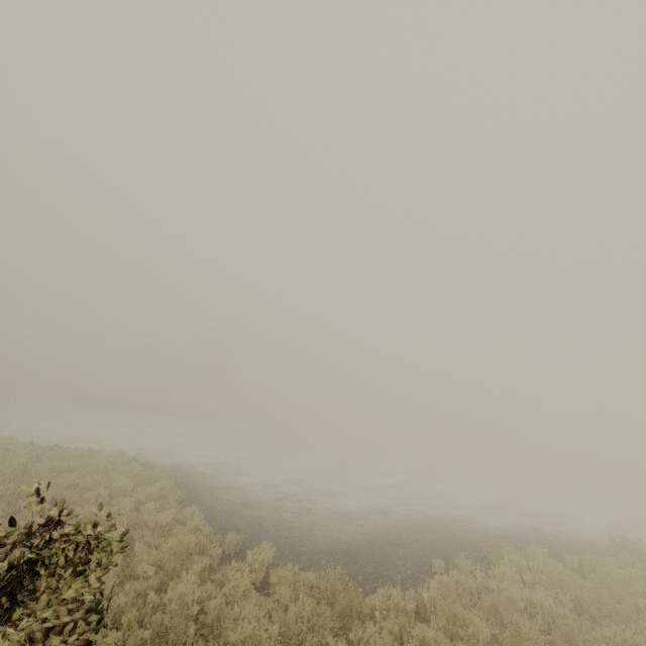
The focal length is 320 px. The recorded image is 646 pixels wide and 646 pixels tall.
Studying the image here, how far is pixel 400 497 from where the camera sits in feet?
51.3

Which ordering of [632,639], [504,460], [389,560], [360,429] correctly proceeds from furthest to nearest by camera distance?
[360,429] > [504,460] > [389,560] > [632,639]

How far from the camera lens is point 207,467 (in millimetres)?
16625

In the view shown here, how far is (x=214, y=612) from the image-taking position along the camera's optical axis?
4.88m

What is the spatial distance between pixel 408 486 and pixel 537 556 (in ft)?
34.1

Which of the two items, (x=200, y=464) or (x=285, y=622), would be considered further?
(x=200, y=464)

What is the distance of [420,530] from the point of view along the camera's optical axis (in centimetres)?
1102

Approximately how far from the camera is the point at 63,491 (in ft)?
30.0

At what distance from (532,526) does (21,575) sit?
16.4m

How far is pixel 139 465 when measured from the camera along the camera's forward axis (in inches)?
497

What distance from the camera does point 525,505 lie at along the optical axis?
17531 millimetres

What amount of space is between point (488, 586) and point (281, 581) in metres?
5.28

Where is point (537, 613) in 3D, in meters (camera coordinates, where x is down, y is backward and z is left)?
(5.66, -6.30, -4.19)

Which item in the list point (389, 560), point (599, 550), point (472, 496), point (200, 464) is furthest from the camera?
point (472, 496)

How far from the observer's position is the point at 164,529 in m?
7.85

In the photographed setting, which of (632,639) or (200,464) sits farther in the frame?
(200,464)

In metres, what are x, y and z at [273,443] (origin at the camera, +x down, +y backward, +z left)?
(11.62, -31.12, 4.81)

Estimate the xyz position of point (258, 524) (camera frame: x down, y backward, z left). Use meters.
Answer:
(6.11, -9.80, 1.95)

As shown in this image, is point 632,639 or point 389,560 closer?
point 632,639
